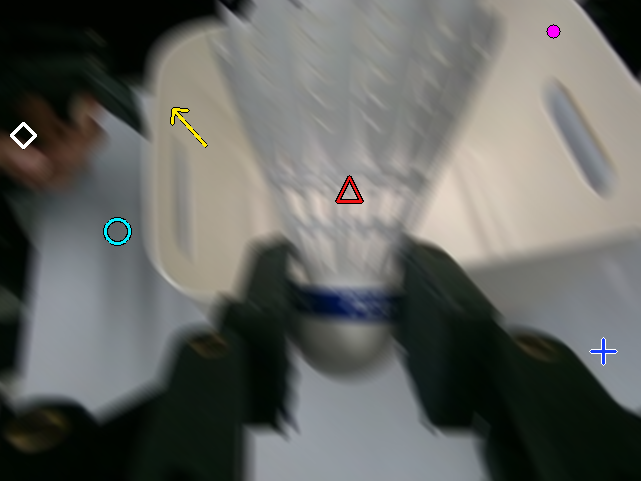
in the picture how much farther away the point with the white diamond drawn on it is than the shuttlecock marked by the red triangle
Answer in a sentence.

Subtracting the depth of the shuttlecock marked by the red triangle from that of the point with the white diamond drawn on it gives 20.9 cm.

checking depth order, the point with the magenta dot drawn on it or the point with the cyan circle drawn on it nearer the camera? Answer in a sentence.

Weighing the point with the magenta dot drawn on it against the point with the cyan circle drawn on it for camera distance, the nearer is the point with the magenta dot drawn on it.

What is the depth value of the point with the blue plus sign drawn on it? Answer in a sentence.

The distance from the camera to the point with the blue plus sign drawn on it is 32.4 cm.

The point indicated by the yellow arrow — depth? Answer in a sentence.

The z-distance from the camera to the point indicated by the yellow arrow is 26.6 cm.

